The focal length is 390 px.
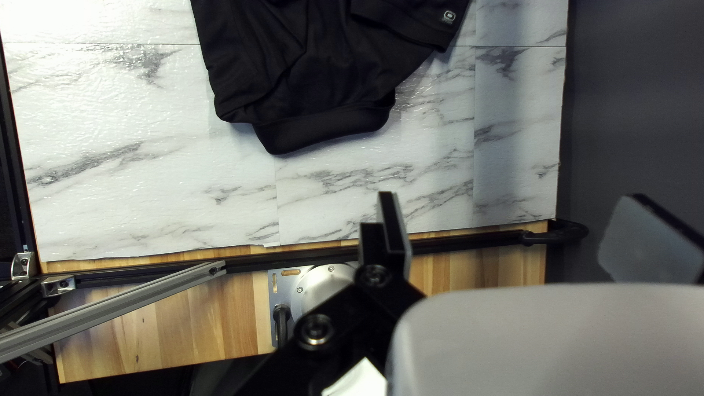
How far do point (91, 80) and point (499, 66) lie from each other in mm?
560

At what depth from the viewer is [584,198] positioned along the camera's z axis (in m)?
0.63

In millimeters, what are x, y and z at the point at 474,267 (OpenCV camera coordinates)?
(215, 112, 636)

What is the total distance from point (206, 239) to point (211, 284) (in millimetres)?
67

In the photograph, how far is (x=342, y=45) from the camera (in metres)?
0.52

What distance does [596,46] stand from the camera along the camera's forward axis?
0.59 metres

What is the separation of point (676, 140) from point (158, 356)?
75.5 centimetres

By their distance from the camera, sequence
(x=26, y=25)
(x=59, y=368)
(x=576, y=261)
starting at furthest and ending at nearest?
(x=576, y=261) > (x=59, y=368) > (x=26, y=25)

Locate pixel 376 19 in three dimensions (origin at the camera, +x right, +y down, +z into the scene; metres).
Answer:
(0.044, -0.242, 0.522)

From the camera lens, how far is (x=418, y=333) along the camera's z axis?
0.07 meters

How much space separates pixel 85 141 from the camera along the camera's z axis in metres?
0.48

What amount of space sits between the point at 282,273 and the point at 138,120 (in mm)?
281

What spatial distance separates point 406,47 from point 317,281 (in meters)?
0.35

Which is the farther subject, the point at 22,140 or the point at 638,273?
the point at 22,140

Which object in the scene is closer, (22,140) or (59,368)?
(22,140)

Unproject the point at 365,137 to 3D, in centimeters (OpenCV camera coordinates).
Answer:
(3.1, -9.0, 56.0)

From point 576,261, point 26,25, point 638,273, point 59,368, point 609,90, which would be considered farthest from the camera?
point 576,261

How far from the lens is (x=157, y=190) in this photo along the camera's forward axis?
51.2cm

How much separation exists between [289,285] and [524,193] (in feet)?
1.32

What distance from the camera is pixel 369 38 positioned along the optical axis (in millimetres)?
527

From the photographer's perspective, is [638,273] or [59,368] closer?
[638,273]

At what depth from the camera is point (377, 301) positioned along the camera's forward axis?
9.4cm

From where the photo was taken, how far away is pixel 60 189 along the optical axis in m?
0.49
